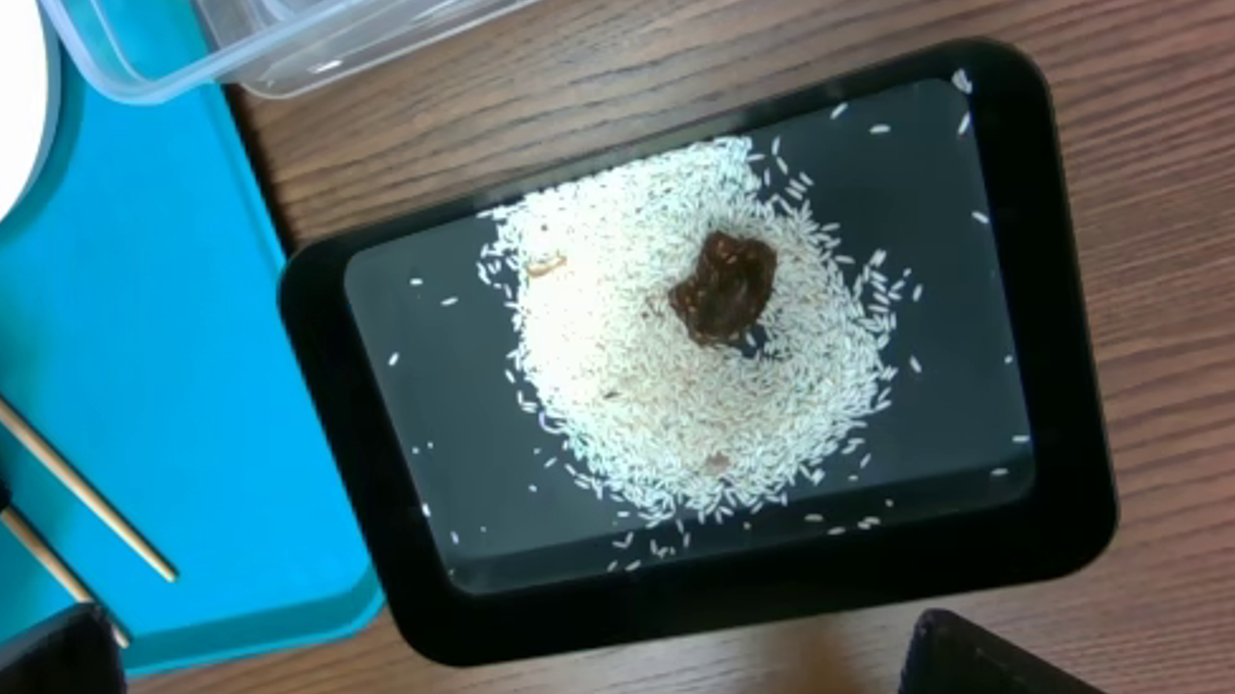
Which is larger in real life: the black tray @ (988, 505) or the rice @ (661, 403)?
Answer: the black tray
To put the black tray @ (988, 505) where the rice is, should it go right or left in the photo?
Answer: left
